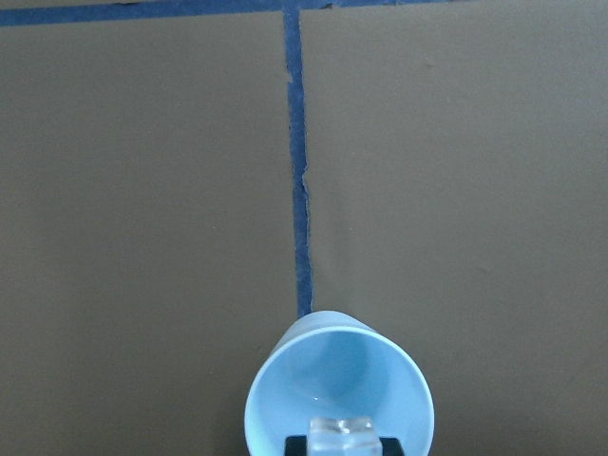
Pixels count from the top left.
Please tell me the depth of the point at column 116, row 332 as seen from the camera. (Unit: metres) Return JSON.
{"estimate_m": 0.258}
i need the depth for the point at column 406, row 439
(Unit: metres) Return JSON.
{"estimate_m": 0.189}
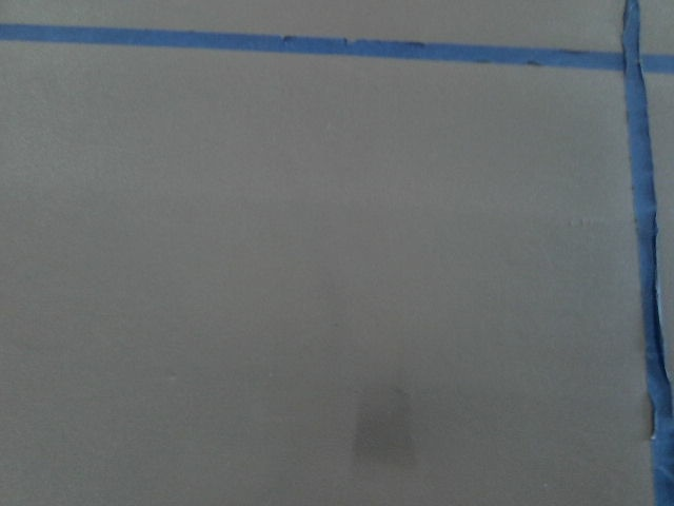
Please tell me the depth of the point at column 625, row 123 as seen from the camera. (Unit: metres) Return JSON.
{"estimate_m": 0.224}
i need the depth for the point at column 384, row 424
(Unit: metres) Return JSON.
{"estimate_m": 0.196}
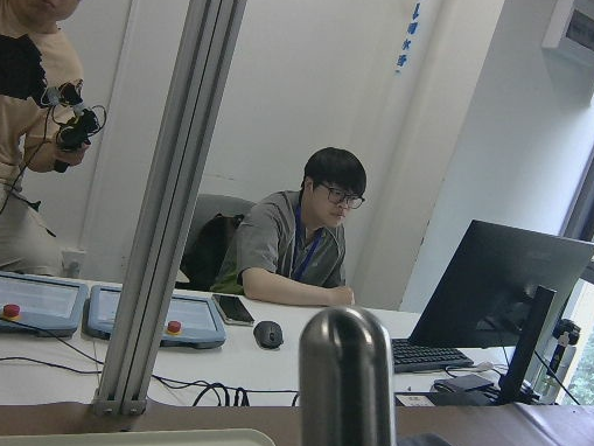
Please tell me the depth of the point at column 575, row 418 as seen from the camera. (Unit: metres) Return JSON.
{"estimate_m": 1.154}
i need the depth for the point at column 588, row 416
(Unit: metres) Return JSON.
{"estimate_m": 1.185}
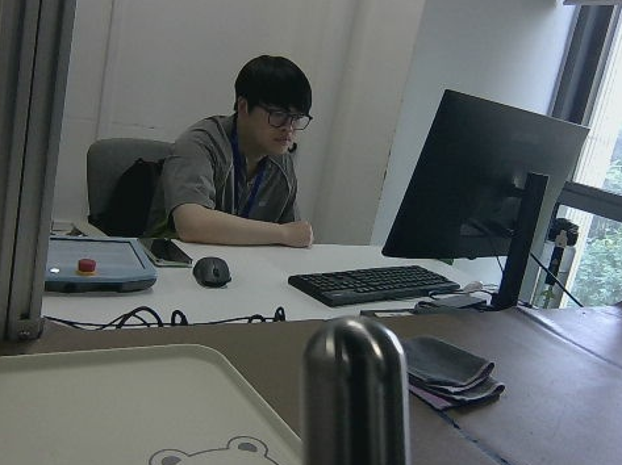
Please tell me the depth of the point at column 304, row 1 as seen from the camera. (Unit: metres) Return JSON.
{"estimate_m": 2.799}
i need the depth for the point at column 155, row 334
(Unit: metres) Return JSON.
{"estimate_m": 0.694}
